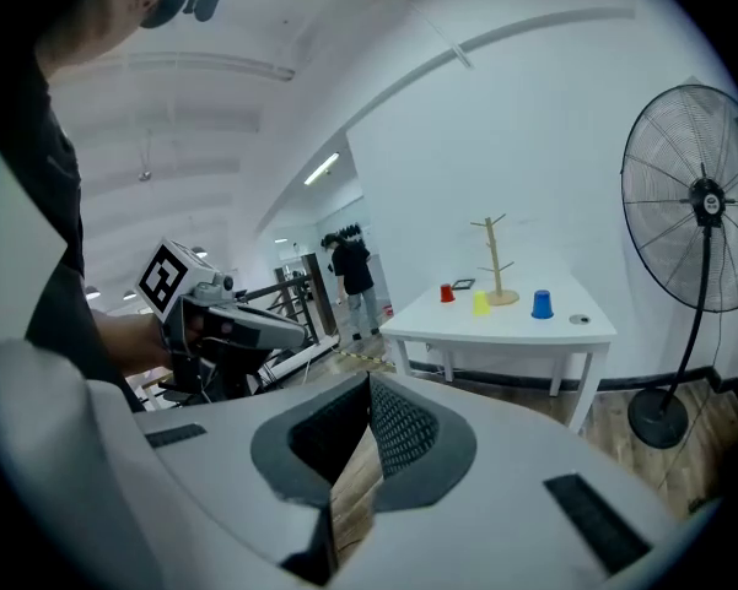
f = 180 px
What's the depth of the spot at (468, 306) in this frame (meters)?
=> 0.740
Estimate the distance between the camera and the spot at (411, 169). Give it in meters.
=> 1.023
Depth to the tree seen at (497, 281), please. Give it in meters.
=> 0.679
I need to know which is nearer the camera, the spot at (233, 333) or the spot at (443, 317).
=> spot at (233, 333)
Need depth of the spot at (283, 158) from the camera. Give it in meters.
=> 1.793
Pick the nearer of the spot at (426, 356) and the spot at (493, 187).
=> spot at (493, 187)
